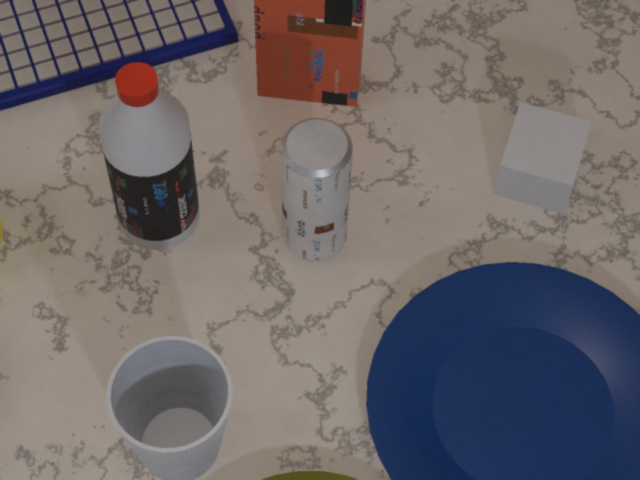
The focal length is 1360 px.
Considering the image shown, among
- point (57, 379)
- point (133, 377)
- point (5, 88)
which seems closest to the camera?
point (133, 377)

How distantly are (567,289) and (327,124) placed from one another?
0.785ft

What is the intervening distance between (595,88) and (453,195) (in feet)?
0.564

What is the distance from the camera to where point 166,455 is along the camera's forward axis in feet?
3.061

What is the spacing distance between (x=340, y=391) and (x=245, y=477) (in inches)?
3.94

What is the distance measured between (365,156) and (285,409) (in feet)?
0.790

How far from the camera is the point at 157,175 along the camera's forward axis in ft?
3.334

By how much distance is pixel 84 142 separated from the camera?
1.163 m

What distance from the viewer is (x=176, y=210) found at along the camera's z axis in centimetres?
107.0

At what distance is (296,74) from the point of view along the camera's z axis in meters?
1.155

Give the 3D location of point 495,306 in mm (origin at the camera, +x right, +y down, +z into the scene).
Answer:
(139, 53, 1081)

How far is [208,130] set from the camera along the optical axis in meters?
1.171

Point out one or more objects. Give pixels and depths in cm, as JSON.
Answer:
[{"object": "bottle", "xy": [149, 160], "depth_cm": 99.8}, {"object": "block", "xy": [542, 158], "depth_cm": 111.0}]

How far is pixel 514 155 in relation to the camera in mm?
1111

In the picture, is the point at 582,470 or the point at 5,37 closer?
the point at 582,470

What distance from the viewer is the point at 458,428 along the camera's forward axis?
1.035 meters

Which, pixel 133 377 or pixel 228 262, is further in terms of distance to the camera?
pixel 228 262

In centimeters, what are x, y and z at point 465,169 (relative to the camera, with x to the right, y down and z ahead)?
(12.3, -6.0, 115.6)
